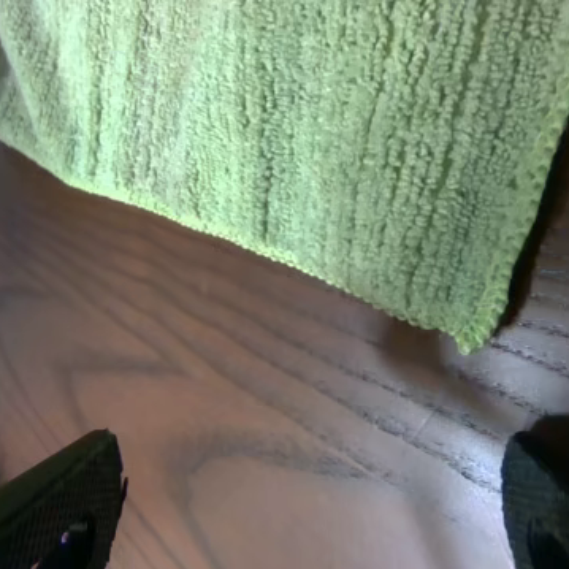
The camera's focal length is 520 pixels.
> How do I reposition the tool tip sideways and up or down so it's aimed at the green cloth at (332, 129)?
0.5 cm to the right; 5.5 cm up
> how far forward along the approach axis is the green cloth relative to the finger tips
4.4 cm
